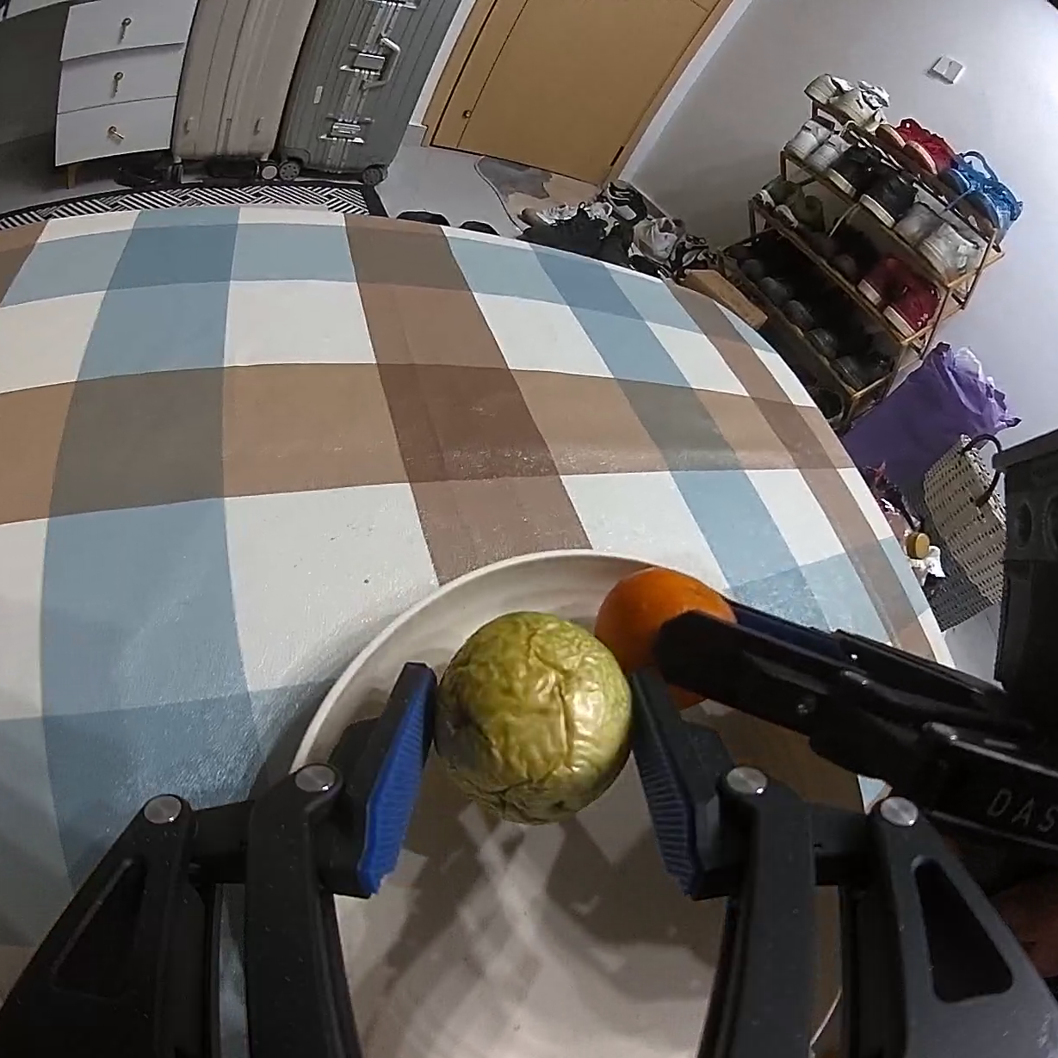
How wide is the yellow-green round fruit from the gripper's point of view?
Answer: About 4.3 centimeters across.
Can you tell how far the cream plate is from the camera?
Answer: 13.0 centimeters.
So how far away from us is the yellow-green round fruit in this picture?
Answer: 10.9 centimeters.
